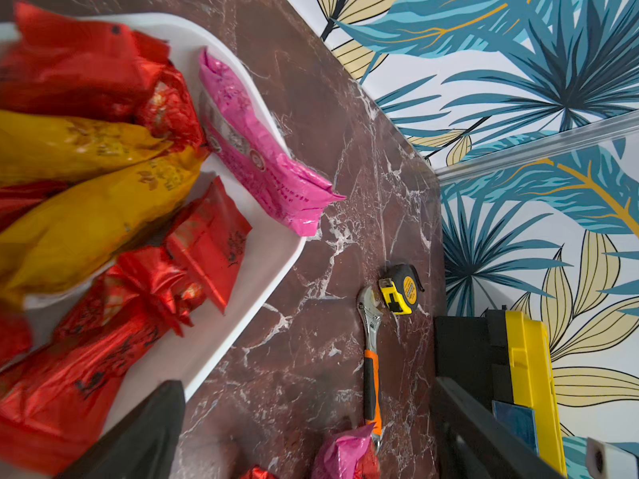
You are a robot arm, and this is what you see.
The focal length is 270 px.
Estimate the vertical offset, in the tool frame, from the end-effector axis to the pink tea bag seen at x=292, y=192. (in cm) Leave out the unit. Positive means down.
-3.4
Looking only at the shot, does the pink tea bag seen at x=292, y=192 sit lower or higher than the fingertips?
higher
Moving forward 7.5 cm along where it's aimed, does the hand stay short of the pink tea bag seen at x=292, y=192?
yes
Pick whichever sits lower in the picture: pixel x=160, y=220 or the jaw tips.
the jaw tips
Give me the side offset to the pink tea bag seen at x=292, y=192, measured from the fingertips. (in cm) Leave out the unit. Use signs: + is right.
-0.9
